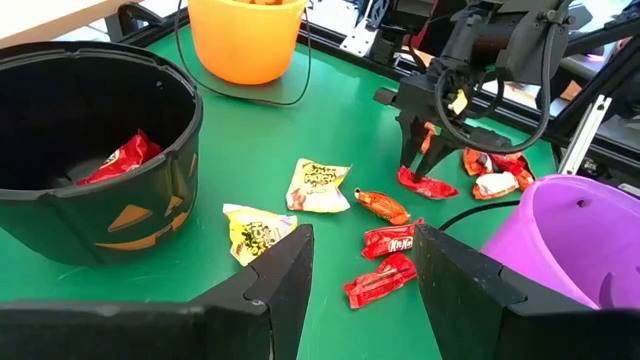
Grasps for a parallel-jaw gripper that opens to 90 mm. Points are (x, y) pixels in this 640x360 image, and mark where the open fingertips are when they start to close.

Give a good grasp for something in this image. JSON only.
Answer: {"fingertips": [[346, 234], [417, 246]]}

